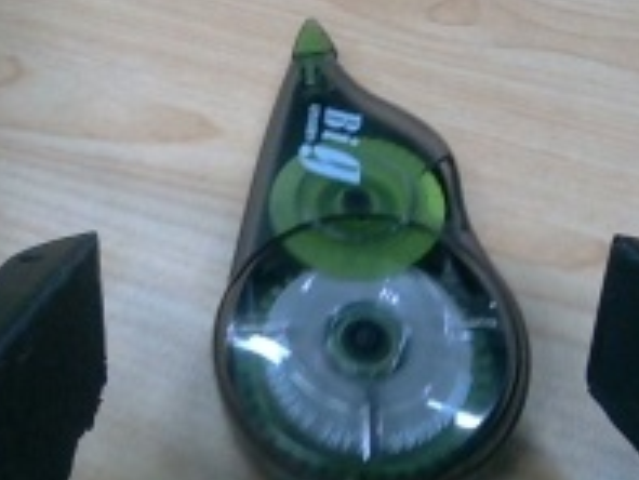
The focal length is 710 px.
Ranking pixel (257, 79) and pixel (355, 241) by depth, the farther comes out as pixel (257, 79).
The distance between the lens and pixel (455, 69) is 6.4 inches.
Of the pair pixel (277, 364) and pixel (53, 290), the one farther out is pixel (277, 364).
Pixel (53, 416) lies at roughly 3.1 inches from the camera.
The distance from the camera to pixel (66, 199) is 5.6 inches.
The distance separating pixel (53, 290) and pixel (53, 416) is roughly 0.6 inches.
